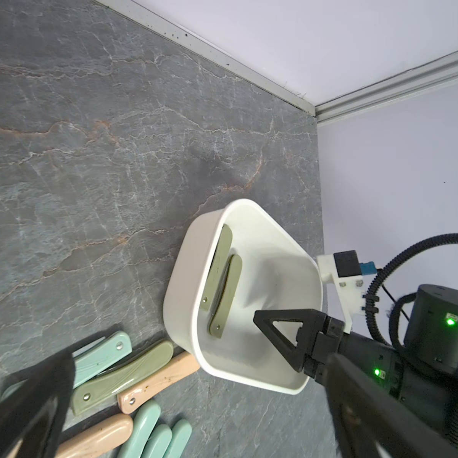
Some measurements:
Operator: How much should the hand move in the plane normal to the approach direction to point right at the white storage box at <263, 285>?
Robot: 10.2cm right; 14.7cm down
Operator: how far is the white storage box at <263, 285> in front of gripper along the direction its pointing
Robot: 22.7cm
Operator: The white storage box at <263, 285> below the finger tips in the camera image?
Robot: no
